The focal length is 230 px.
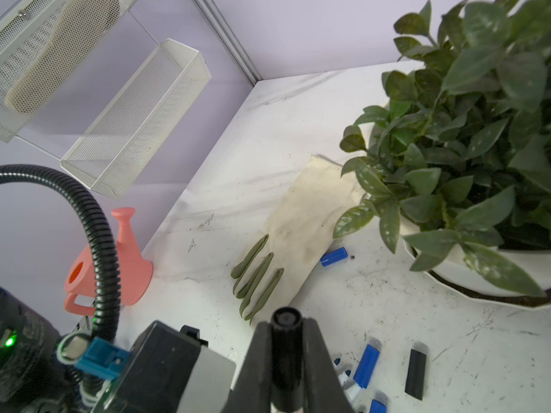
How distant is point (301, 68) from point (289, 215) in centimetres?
41.0

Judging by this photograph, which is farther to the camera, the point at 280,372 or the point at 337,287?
the point at 337,287

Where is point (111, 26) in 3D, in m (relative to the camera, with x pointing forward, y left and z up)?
(0.401, 0.282, 0.291)

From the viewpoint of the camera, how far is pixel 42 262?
0.520 metres

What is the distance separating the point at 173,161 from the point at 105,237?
1.879 feet

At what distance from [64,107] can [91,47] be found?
6.00 inches

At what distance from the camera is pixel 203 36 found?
60.7 cm

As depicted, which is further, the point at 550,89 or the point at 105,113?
the point at 105,113

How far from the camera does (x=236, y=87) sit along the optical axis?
70.3 cm

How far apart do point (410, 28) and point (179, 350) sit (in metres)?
0.204

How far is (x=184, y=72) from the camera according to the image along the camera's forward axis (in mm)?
454

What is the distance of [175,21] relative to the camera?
1.832 feet

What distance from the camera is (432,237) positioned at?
0.305ft

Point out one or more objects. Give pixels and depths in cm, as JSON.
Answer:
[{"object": "cream glove", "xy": [301, 221], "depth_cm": 34.6}, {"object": "black cap", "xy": [286, 332], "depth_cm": 8.2}]

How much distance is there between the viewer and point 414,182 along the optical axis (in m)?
0.115

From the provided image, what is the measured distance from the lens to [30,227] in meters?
0.493

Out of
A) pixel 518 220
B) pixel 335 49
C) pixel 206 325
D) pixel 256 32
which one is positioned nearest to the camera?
pixel 518 220

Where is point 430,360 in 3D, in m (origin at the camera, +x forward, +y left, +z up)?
(0.208, -0.142, -0.131)
